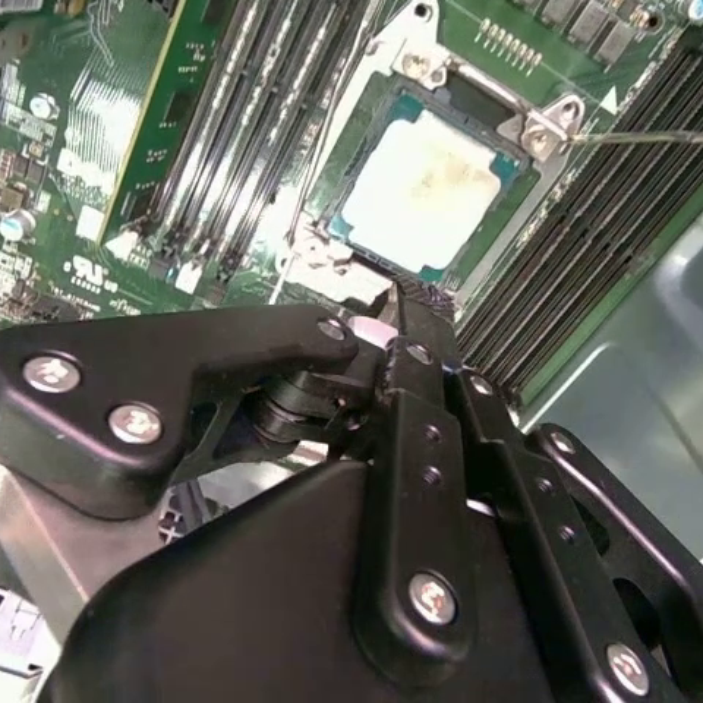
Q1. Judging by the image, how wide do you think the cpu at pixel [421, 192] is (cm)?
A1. 4.3 centimetres.

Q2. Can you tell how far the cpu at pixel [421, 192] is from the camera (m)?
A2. 0.193 metres.

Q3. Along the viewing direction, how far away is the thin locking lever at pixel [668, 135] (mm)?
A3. 186 millimetres.

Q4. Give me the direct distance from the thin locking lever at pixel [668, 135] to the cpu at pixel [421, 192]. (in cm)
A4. 8.1 centimetres.

